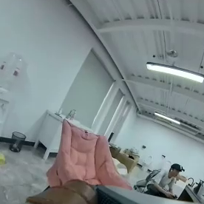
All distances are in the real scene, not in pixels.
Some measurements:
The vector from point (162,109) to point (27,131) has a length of 457 cm.
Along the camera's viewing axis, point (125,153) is 343 cm out.
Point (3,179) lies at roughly 70 cm from the camera.
